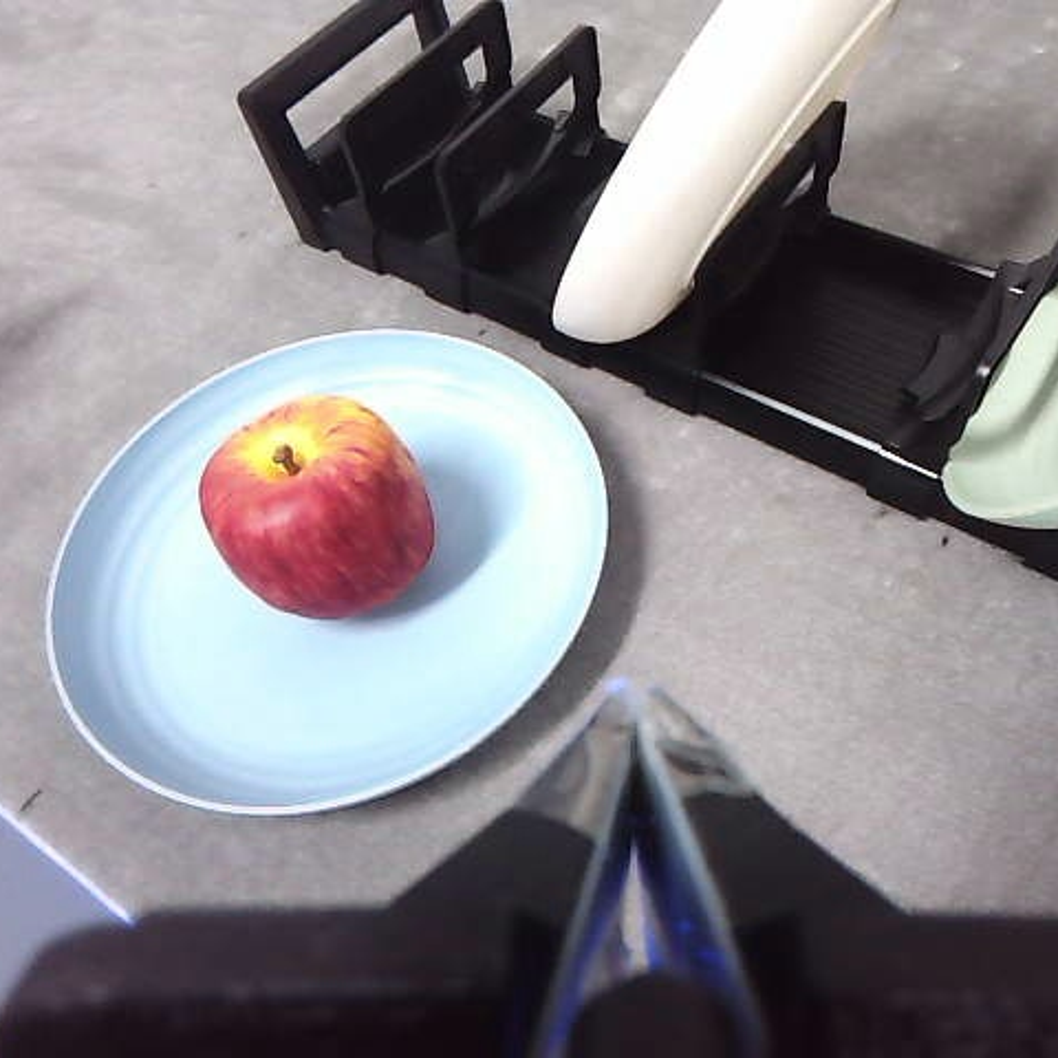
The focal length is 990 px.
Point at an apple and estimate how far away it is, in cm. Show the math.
Position in the image: (314, 497)
Edge pixels: (270, 413), (369, 610)
Apparent size = sqrt((369 - 270)^2 + (610 - 413)^2) = 220 px
Actual size: about 7.3 cm
Distance from the camera = focal length * actual size / apparent size = 990 * 7.3 / 220 = 32.9 cm
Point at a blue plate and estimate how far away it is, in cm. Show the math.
Position in the image: (230, 704)
Edge pixels: (64, 703), (588, 441)
Apparent size = sqrt((588 - 64)^2 + (703 - 441)^2) = 586 px
Actual size: about 19.7 cm
Distance from the camera = focal length * actual size / apparent size = 990 * 19.7 / 586 = 33.3 cm
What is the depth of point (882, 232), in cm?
42.2
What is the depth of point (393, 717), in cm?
33.5
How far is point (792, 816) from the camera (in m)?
0.311
